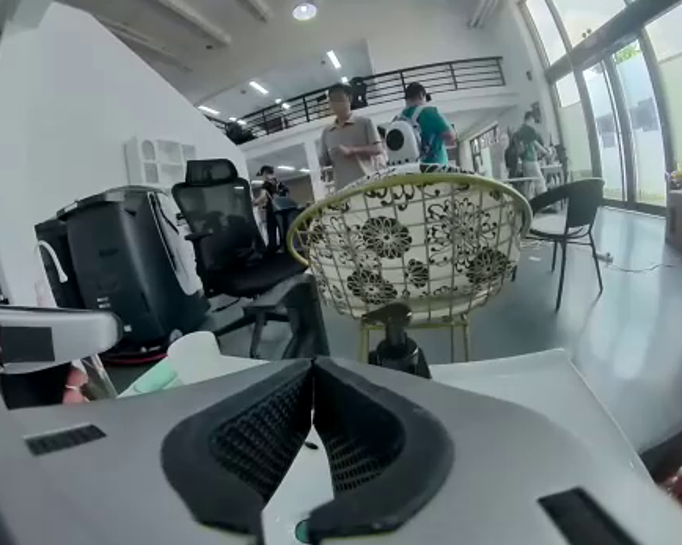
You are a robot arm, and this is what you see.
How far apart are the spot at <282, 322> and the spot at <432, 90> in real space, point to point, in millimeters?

5478 mm

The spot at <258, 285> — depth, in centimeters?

101.1 cm

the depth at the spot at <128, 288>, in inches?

40.7 in

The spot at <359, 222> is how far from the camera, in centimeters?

35.2 cm

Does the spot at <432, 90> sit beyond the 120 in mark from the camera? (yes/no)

Yes

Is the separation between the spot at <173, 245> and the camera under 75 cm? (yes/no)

No

